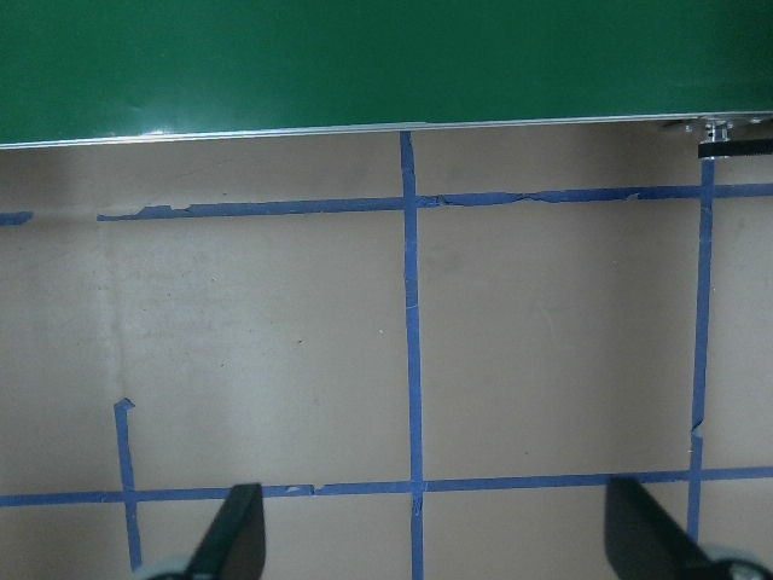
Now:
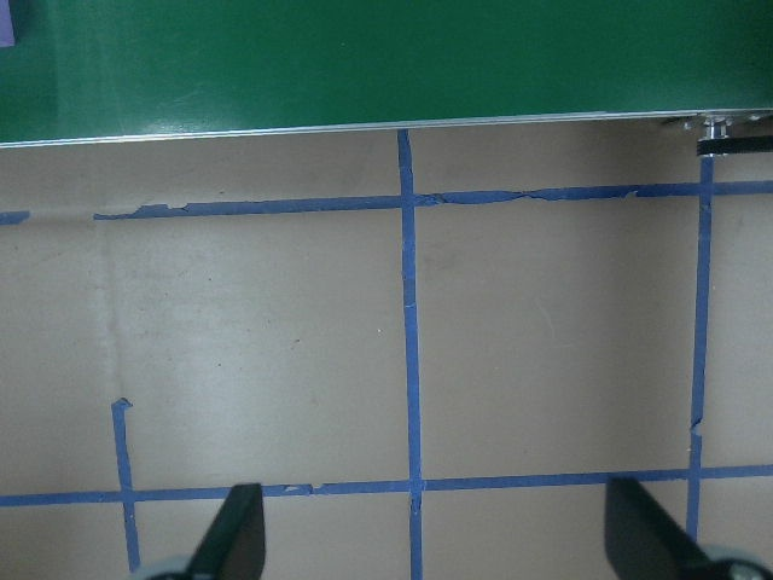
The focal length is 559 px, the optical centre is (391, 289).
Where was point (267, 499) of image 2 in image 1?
[268, 500]
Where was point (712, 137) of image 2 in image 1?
[713, 139]
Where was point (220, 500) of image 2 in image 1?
[220, 501]
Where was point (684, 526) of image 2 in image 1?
[684, 527]
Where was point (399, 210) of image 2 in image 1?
[401, 212]
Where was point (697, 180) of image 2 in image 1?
[698, 183]
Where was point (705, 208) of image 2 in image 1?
[706, 210]
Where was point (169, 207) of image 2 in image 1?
[172, 208]
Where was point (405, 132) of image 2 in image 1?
[407, 134]
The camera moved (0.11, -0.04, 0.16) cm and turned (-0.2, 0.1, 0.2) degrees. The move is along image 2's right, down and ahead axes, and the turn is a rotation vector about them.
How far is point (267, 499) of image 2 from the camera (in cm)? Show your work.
Same point in image 1: (268, 500)
Lens distortion: small
With the camera's turn undone = (268, 500) rotated by (0.2, -0.1, -0.2) degrees = (268, 498)
Parallax in x = 268 - 267 = 1 px, too small to triangulate
Depth ≈ 48.1 cm
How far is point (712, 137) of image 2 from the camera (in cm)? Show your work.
Same point in image 1: (713, 139)
Lens distortion: small
With the camera's turn undone = (713, 139) rotated by (0.2, -0.1, -0.2) degrees = (711, 136)
Parallax in x = 711 - 712 = -1 px, too small to triangulate
Depth ≈ 40.1 cm
